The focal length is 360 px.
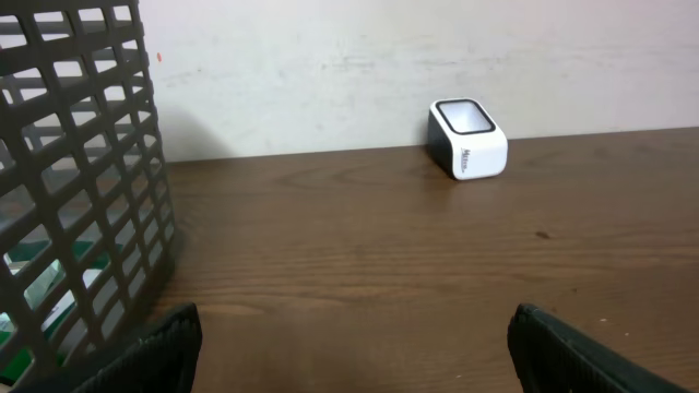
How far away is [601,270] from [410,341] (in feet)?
0.712

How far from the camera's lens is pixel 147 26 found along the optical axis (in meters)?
0.491

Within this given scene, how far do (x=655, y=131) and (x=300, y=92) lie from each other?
677 mm

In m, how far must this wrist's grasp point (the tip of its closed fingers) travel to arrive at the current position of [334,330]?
0.215

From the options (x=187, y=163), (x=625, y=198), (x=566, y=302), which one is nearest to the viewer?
(x=566, y=302)

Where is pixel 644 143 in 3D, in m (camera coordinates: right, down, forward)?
(0.521, -0.096, 0.624)

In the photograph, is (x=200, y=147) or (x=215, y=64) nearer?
(x=215, y=64)

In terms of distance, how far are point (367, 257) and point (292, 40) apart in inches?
13.63

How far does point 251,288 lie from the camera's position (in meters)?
0.337

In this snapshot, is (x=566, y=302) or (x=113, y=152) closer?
(x=113, y=152)

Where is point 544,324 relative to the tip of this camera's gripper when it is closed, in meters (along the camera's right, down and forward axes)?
(0.044, -0.005, -0.016)

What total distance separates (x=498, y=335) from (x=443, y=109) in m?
0.353

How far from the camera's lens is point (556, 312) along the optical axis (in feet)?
1.004

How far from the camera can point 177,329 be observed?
0.286 ft

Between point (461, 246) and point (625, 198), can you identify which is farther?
point (625, 198)

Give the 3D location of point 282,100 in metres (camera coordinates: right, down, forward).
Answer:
(-0.111, -0.153, 0.563)

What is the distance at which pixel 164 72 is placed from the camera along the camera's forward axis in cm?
52.0

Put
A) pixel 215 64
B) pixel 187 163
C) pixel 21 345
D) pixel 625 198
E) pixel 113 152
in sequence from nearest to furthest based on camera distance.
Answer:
1. pixel 21 345
2. pixel 113 152
3. pixel 625 198
4. pixel 215 64
5. pixel 187 163

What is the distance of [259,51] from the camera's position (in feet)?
1.719

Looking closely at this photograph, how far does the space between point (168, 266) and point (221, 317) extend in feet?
0.313

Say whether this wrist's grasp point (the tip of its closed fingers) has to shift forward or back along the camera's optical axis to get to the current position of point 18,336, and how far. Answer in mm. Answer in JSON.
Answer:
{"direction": "forward", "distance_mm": 66}

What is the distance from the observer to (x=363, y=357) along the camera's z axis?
0.895 ft

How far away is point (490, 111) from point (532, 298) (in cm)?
39.0

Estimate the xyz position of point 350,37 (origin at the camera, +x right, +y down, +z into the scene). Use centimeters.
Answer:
(-0.3, -23.9, 53.0)

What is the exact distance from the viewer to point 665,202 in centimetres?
45.7

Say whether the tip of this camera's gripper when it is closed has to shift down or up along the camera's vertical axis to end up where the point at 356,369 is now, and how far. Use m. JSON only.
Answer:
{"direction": "down", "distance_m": 0.095}

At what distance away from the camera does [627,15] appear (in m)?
0.564
